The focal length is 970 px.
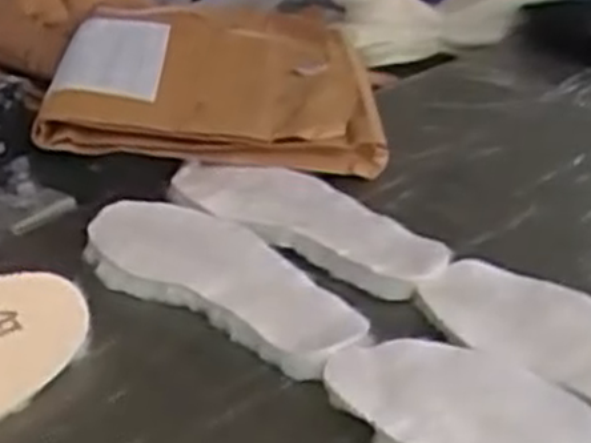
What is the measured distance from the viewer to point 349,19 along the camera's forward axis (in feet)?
3.797

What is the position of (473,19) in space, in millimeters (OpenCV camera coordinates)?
(208, -237, 1138)

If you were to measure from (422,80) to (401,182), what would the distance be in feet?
0.843

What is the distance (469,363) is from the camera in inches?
22.25

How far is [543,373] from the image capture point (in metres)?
0.560

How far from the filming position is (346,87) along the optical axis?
36.37 inches

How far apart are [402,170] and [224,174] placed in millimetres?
154

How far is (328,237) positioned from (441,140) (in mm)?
230

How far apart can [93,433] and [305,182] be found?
0.306 metres

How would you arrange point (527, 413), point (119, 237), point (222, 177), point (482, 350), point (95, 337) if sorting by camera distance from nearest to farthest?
point (527, 413) < point (482, 350) < point (95, 337) < point (119, 237) < point (222, 177)

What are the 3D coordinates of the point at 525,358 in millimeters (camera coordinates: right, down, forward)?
(135, 80, 570)

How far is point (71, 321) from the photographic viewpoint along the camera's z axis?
61.2cm

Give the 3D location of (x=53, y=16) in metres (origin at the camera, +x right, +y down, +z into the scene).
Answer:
(-0.274, -0.233, 1.109)

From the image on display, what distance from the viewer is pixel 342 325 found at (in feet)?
1.989

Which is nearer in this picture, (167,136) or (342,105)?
(167,136)

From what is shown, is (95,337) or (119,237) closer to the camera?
(95,337)

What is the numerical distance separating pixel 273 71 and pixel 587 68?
33.7 centimetres

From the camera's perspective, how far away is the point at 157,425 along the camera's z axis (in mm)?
561

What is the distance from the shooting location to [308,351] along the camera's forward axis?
0.581m

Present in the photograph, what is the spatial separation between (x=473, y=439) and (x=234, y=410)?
141mm

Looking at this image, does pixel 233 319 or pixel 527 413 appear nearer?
pixel 527 413

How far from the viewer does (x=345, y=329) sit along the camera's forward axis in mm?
603

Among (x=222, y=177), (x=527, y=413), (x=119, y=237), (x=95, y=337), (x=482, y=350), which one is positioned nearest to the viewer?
(x=527, y=413)
